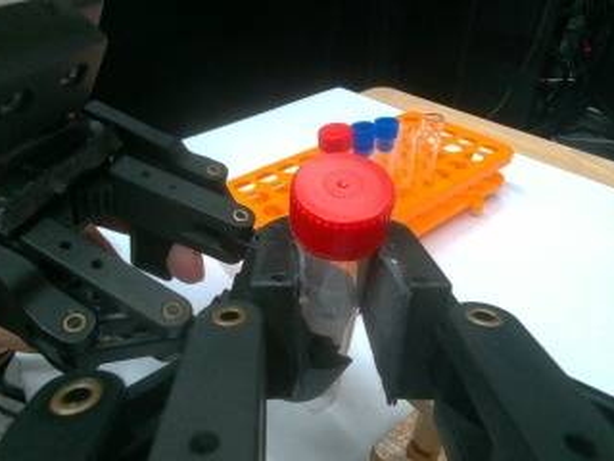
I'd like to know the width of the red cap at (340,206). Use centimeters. about 1.6 cm
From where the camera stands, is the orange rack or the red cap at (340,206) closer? the red cap
